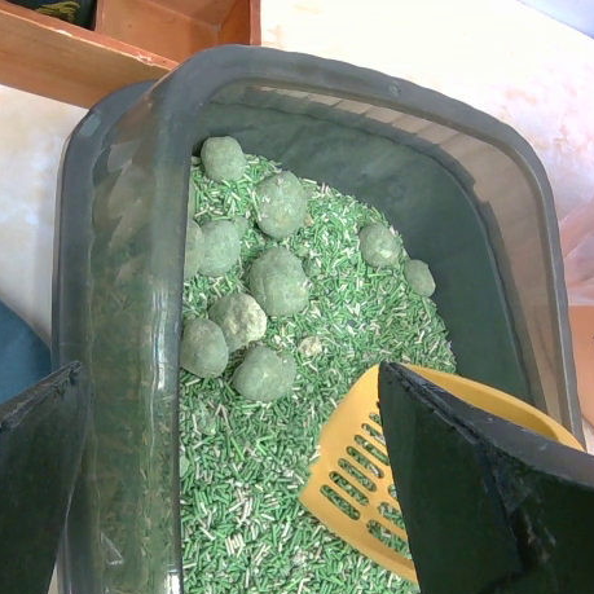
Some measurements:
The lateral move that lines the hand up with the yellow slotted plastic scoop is 5.4 cm right.
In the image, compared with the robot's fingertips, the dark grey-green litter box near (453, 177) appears higher.
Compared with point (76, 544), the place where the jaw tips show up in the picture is higher.
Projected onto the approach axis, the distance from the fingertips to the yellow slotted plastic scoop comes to 0.8 cm.
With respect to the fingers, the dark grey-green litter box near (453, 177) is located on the right.
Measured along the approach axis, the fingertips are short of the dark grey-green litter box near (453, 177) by 17.5 cm.
